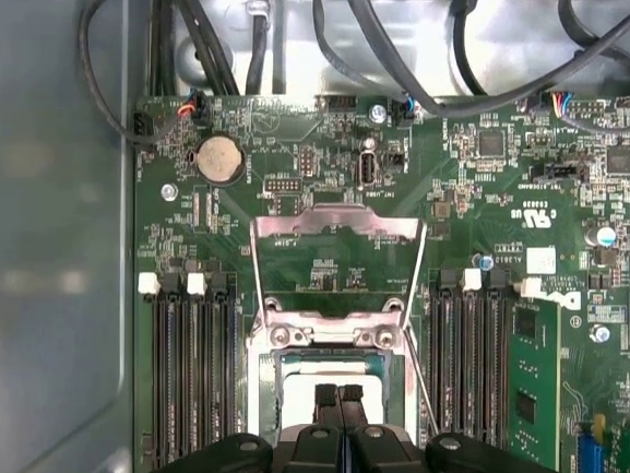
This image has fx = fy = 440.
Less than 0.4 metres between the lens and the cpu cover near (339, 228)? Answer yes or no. Yes
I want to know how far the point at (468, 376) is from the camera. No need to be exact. 0.19 metres
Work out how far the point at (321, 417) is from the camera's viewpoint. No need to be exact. 0.13 metres
